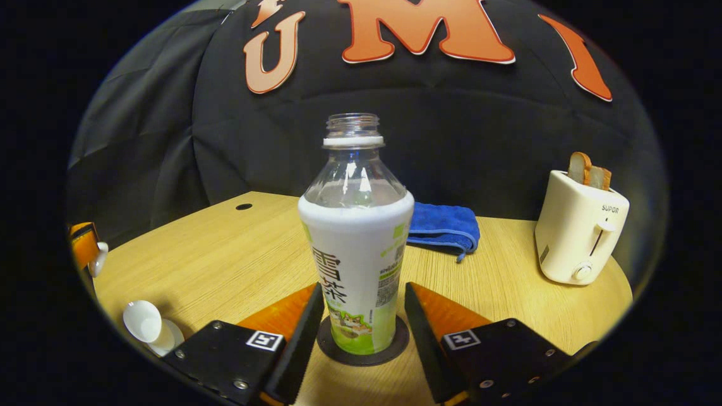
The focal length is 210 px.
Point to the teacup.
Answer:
[144,322]

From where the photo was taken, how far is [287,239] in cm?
35.3

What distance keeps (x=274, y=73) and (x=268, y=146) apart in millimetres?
247

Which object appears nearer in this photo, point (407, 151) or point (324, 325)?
point (324, 325)

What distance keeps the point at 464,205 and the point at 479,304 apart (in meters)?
0.249

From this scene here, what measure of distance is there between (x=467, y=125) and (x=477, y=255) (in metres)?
0.252

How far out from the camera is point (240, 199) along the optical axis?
0.593 meters

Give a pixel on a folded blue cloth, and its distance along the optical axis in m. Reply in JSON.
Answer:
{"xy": [445, 226], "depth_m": 0.304}

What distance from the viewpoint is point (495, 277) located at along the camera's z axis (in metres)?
0.220

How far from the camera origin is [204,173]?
2.398 ft

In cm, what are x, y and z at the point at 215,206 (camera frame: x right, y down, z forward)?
(-48.1, 1.3, 55.0)

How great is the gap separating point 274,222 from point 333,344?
0.339 m

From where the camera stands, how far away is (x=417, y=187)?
0.406m

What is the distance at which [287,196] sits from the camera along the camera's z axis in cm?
58.3

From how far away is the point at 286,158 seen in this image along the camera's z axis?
0.517 metres

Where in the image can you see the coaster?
[364,359]

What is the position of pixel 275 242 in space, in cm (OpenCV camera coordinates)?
(-15.6, 8.1, 34.4)

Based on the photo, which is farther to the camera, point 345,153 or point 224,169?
point 224,169

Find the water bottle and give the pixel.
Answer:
(358, 252)

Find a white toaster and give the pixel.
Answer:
(581, 233)

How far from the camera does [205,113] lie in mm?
601

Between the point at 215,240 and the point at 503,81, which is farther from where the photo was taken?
the point at 215,240
